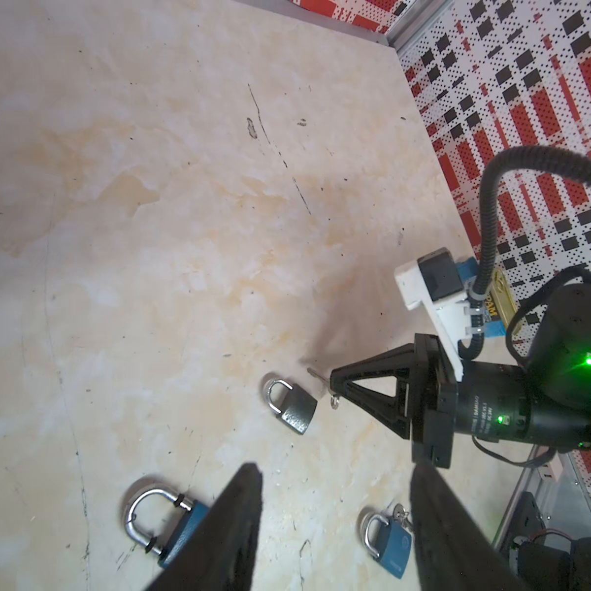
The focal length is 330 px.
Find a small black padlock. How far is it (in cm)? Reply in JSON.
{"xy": [294, 411], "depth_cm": 29.1}
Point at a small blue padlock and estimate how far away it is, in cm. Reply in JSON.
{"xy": [156, 548], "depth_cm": 21.3}
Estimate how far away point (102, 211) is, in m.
0.243
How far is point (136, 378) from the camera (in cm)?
23.1
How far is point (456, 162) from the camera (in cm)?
64.6
